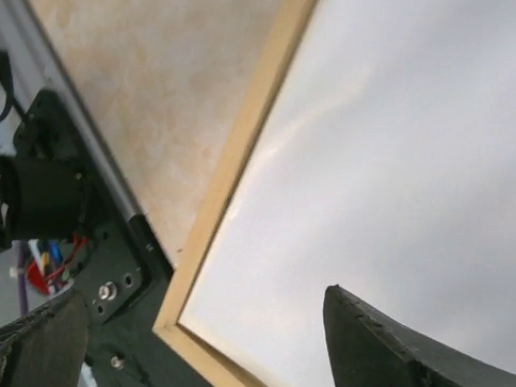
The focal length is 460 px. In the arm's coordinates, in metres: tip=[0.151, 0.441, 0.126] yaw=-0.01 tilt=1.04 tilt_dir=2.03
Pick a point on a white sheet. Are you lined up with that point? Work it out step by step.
White sheet: pixel (458, 165)
Going straight down, the gripper lands at: (343, 274)
Offset right in the picture: about 0.055 m
Offset up in the picture: about 0.052 m
Picture right, in the arm's axes = (cos(yaw), sin(yaw)) = (cos(-0.01), sin(-0.01)) = (1.000, -0.010)
Picture up, in the arm's axes = (-sin(yaw), cos(yaw)) = (0.010, 1.000)
Move = offset right * picture right + offset up * picture up = 0.055 * (1.000, -0.010) + 0.052 * (0.010, 1.000) = (0.056, 0.051) m
Goal = tip + move = (0.151, 0.441) + (0.056, 0.051) = (0.207, 0.492) m
Length of the move = sqrt(0.056^2 + 0.051^2) = 0.076 m
Lined up (within 0.02 m)? 0.076 >= 0.02, so no
